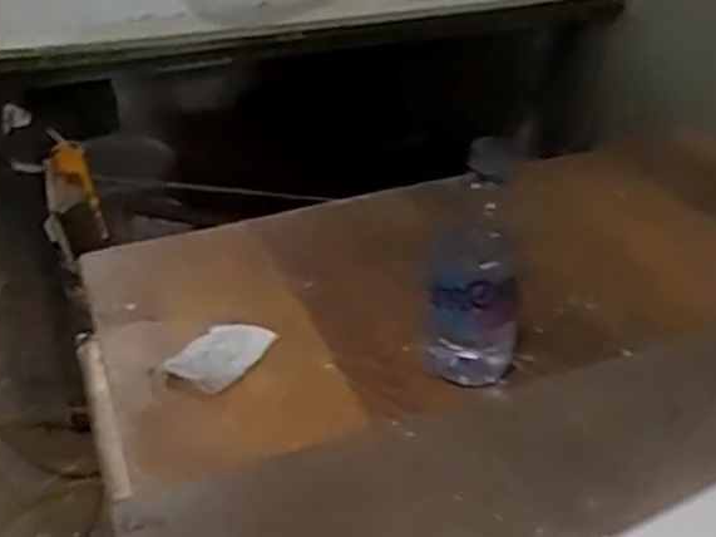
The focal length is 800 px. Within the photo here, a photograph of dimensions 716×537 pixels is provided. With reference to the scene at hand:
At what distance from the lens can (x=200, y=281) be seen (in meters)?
0.744

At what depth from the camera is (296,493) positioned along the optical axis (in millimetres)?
528

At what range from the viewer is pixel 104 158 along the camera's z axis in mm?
1789

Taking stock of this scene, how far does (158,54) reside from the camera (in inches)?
48.22

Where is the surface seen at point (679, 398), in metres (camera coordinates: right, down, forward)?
(0.238, 0.096, 0.601)

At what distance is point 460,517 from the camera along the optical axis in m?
0.516

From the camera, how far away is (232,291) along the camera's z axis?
0.737 metres

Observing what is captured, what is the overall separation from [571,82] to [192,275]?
3.828ft

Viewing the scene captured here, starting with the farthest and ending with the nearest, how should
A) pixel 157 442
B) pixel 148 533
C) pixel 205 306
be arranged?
1. pixel 205 306
2. pixel 157 442
3. pixel 148 533

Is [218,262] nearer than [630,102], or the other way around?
[218,262]

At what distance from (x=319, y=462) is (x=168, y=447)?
0.104 meters

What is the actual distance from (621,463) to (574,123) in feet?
4.228

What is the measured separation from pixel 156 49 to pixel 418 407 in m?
0.832

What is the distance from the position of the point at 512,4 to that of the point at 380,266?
0.954 metres

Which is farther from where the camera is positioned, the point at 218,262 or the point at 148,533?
the point at 218,262

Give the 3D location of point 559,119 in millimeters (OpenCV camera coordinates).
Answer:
(433, -319, 1732)

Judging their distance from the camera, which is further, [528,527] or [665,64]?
[665,64]

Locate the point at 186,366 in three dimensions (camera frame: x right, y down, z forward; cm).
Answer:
(-13.1, 7.5, 60.7)

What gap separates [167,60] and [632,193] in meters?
0.759

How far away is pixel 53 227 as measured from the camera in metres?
1.306

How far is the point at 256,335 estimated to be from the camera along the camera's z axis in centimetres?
64.7

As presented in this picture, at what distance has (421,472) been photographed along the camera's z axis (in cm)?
54.8

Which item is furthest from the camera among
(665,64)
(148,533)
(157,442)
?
(665,64)
